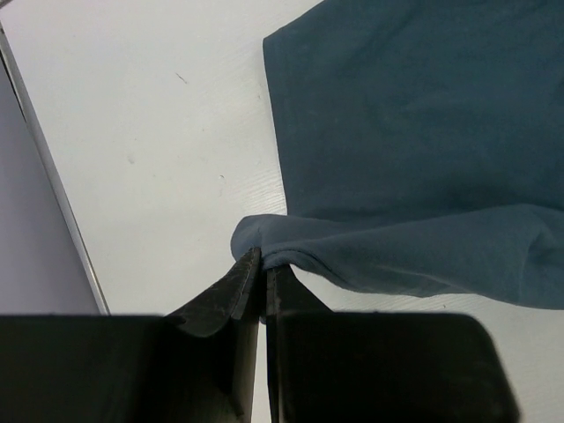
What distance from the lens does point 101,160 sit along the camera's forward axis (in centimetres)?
39.9

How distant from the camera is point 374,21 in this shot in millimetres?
311

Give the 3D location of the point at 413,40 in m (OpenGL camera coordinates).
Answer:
(0.121, 0.158, -0.305)

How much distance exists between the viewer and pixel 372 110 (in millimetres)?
318

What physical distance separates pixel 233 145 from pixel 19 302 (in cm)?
29.8

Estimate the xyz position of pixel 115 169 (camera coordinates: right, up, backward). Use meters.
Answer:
(-0.188, 0.055, -0.395)

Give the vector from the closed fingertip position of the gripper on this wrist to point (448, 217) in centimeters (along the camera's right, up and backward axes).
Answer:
(14.9, 1.7, -14.0)

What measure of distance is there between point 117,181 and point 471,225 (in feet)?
1.198

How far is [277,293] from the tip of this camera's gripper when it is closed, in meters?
0.056

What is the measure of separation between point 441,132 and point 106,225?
1.216 ft

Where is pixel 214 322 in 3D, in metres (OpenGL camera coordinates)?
(-0.013, -0.022, -0.072)

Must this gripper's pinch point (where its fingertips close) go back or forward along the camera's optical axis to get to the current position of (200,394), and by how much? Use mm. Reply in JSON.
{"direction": "back", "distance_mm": 101}

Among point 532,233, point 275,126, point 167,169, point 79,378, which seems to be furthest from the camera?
point 167,169

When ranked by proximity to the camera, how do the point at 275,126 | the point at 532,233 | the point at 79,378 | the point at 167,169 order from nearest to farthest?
the point at 79,378 → the point at 532,233 → the point at 275,126 → the point at 167,169

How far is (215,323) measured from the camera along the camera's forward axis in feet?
0.233

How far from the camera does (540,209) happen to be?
28.4 centimetres

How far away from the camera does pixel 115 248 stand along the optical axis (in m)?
0.400

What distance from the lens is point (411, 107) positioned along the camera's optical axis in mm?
310

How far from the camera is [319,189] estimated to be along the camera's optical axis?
333mm

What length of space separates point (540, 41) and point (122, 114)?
1.332 ft

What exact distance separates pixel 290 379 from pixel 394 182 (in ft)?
1.011

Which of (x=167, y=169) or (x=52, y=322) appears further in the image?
(x=167, y=169)

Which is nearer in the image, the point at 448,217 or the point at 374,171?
the point at 448,217

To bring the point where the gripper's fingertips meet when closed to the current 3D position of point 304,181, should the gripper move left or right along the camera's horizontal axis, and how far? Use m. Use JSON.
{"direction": "right", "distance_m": 0.031}

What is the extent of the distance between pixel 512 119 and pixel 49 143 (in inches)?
19.49

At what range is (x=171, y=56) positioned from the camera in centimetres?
37.0

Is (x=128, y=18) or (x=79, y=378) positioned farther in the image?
(x=128, y=18)
